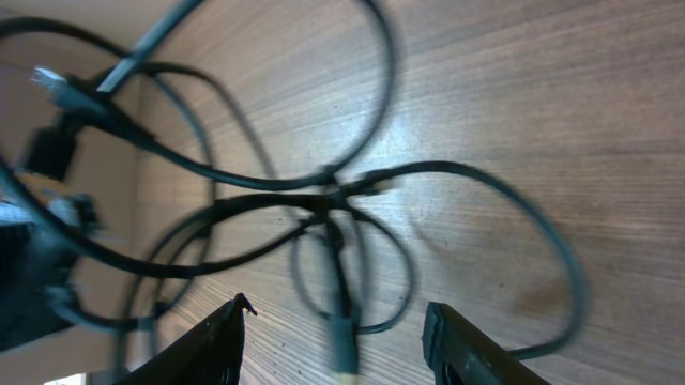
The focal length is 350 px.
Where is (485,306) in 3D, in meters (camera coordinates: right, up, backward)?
(0.112, -0.088, -0.265)

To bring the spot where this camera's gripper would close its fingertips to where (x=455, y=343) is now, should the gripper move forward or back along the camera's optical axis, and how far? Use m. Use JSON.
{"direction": "back", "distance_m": 0.020}

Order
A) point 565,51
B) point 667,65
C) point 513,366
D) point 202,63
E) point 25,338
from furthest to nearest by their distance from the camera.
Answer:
point 202,63 → point 565,51 → point 667,65 → point 25,338 → point 513,366

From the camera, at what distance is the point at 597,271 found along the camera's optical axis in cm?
21.8

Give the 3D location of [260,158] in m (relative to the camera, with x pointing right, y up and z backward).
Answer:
(-0.110, 0.046, -0.486)

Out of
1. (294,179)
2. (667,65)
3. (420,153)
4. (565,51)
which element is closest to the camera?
(667,65)

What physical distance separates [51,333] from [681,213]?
348mm

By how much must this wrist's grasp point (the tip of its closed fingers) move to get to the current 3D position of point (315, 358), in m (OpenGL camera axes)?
(-0.027, -0.154, -0.296)

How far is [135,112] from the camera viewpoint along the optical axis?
0.866 m

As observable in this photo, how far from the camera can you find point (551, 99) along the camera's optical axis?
24.1 cm

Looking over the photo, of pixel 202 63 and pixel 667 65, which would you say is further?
pixel 202 63

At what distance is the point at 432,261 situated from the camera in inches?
11.72

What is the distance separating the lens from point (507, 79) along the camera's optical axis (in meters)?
0.262

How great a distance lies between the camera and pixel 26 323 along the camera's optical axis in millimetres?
157

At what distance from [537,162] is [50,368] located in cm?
100.6

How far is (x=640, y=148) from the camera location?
0.680 feet

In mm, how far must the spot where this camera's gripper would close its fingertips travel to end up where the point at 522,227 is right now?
205

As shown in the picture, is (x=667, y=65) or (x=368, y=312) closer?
(x=667, y=65)

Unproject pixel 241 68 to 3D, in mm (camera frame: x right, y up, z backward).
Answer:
(-151, 190, -534)

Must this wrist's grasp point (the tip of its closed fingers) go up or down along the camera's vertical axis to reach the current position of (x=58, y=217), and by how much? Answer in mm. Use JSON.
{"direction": "up", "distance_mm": 24}

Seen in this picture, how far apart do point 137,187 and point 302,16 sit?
0.648 metres

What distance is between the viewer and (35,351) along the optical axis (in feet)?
2.407

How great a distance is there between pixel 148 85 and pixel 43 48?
0.204 metres

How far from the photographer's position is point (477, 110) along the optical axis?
0.909 feet

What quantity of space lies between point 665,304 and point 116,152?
38.80 inches

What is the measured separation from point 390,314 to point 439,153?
15.5cm

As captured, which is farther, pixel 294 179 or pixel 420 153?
pixel 294 179
